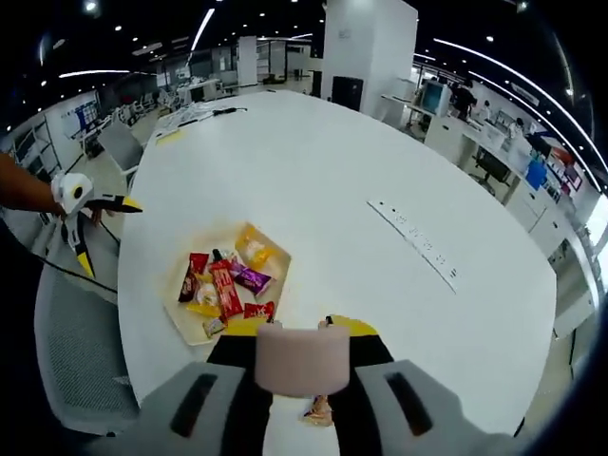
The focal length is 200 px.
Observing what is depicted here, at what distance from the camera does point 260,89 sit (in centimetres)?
426.2

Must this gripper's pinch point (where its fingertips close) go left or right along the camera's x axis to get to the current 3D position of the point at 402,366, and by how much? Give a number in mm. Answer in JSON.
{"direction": "right", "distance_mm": 27}

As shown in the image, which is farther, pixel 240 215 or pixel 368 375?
pixel 240 215

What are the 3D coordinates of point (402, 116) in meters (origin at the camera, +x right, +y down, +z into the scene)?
(1.727, -1.959, 2.712)

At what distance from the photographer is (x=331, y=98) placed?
2.53m

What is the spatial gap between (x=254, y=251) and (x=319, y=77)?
370.5 centimetres

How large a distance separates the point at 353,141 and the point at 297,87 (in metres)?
4.90

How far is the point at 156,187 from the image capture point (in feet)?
1.56

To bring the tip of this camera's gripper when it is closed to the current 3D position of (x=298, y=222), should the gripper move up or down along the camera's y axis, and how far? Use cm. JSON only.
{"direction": "up", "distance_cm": 7.1}

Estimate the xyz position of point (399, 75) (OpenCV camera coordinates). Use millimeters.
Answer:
(1506, -2386, 2111)

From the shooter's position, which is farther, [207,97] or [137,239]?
[207,97]

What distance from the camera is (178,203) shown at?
426mm

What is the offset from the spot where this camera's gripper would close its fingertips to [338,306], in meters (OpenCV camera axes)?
(0.044, 0.058, 0.154)

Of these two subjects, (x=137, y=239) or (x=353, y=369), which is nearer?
(x=353, y=369)

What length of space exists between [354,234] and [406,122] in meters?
3.60

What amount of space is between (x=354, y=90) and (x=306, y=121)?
2045 mm

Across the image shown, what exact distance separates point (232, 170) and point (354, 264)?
41.1cm

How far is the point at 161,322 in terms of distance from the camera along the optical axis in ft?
0.79

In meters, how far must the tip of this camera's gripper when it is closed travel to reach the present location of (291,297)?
0.17

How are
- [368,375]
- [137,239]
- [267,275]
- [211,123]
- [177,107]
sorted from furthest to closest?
[177,107], [211,123], [137,239], [267,275], [368,375]

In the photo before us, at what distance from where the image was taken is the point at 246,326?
90 millimetres

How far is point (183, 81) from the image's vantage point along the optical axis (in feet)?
12.87

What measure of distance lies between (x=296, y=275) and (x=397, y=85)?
8.922 feet

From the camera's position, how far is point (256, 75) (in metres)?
4.58

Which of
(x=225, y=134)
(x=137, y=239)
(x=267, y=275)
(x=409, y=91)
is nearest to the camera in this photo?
(x=267, y=275)

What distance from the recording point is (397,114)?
103.76 inches

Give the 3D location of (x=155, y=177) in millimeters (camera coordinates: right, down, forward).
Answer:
(-482, -177, 517)
